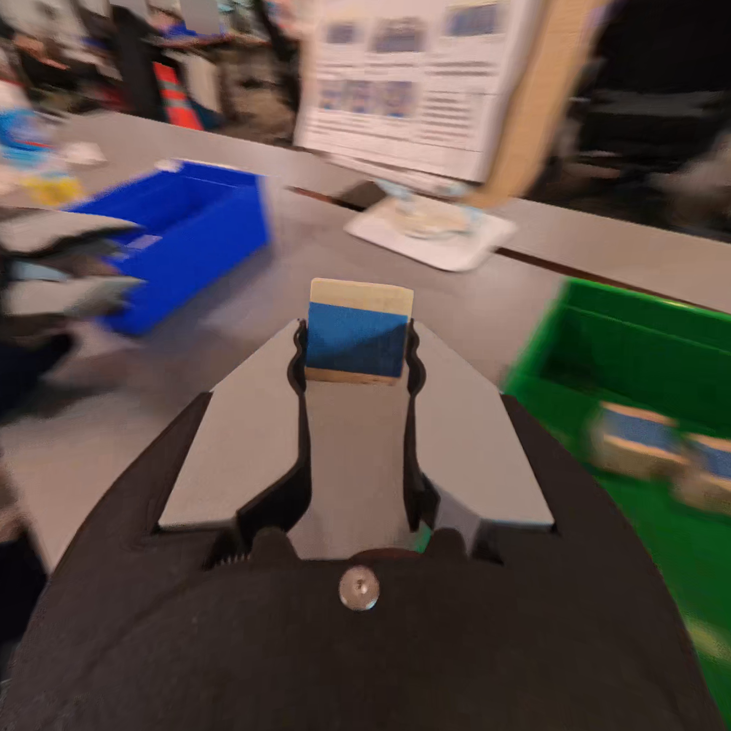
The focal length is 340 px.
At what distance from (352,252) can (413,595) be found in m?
0.52

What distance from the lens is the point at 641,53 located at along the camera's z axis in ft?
4.22

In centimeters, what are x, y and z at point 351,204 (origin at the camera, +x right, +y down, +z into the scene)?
(-2.8, -31.0, 63.8)

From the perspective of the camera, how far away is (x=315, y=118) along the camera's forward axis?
453 millimetres

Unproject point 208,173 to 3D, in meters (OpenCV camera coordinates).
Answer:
(-0.267, -0.328, 0.558)

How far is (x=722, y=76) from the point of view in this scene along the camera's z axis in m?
1.21

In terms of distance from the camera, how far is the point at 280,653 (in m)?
0.04

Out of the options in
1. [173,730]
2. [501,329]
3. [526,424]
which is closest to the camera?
[173,730]

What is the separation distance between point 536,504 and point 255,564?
0.05 metres

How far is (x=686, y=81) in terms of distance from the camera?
49.98 inches

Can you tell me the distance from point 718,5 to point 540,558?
6.437 feet

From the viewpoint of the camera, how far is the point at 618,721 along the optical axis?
41mm

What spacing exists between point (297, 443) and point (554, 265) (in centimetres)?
49.6

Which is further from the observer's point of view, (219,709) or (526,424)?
(526,424)

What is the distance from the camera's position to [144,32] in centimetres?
161.5

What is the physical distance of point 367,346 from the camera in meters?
0.13

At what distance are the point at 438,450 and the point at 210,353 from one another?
38.9cm

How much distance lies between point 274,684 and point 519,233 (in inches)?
23.34

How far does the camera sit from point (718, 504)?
249 mm

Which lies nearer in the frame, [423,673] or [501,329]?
[423,673]

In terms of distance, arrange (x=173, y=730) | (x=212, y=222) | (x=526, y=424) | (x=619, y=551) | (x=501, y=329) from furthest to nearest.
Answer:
(x=212, y=222) > (x=501, y=329) > (x=526, y=424) > (x=619, y=551) > (x=173, y=730)

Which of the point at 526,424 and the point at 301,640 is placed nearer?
the point at 301,640

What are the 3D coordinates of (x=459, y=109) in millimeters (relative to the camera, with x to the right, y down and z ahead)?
(94, -259, 336)
